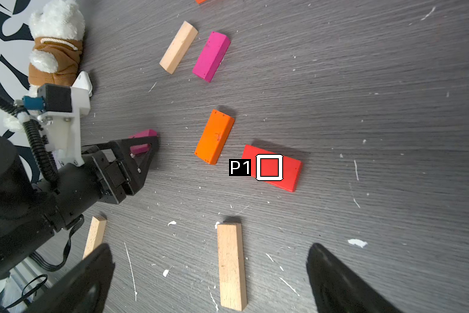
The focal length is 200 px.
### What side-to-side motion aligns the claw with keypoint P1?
Roughly 56mm to the right.

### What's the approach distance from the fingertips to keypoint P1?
110mm more.

